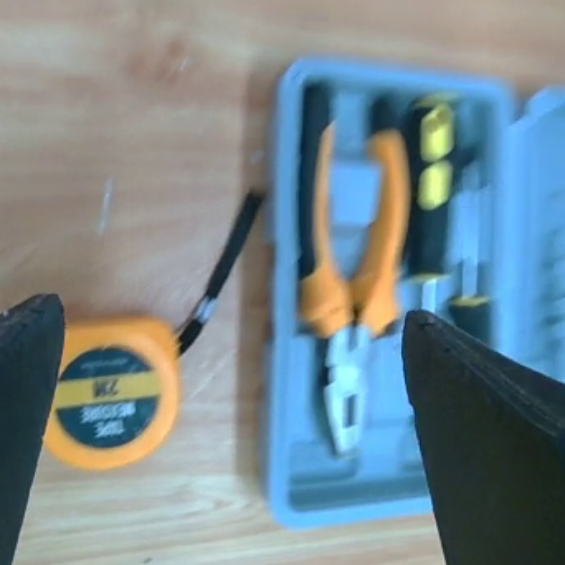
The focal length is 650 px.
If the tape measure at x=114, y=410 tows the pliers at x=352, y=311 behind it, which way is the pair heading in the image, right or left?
Left.
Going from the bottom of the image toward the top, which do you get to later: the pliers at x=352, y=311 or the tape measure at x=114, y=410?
The pliers.
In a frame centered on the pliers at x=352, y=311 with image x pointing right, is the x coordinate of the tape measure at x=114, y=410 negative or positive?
Negative.
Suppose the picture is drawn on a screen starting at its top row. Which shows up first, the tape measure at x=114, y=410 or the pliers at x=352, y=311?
The pliers.
